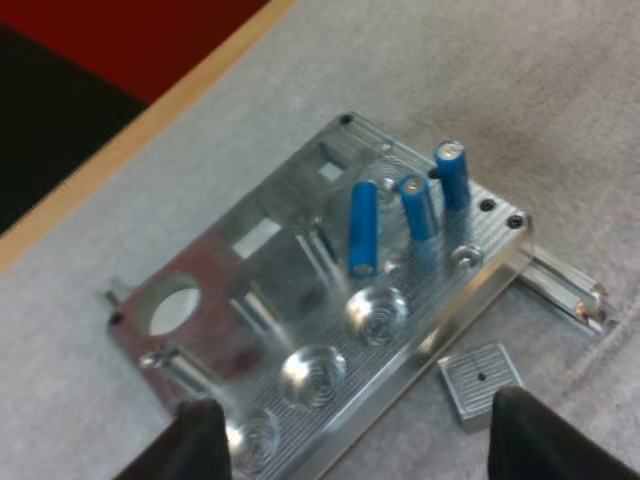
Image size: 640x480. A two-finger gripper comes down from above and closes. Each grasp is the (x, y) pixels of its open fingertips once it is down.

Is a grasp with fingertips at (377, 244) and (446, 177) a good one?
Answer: No

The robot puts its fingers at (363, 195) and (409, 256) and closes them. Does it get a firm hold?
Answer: No

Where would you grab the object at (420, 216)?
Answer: [[397, 200], [449, 226]]

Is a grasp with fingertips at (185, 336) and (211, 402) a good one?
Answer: Yes

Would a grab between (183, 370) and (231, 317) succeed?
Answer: No

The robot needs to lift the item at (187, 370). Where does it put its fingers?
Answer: [[168, 400], [211, 347]]

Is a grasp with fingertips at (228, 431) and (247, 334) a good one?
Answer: No

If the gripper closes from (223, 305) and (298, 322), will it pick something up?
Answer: Yes

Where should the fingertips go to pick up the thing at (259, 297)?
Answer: [[235, 333], [283, 292]]

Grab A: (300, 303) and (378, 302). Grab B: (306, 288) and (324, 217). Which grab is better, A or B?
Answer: B

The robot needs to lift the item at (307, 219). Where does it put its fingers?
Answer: [[295, 266], [347, 237]]

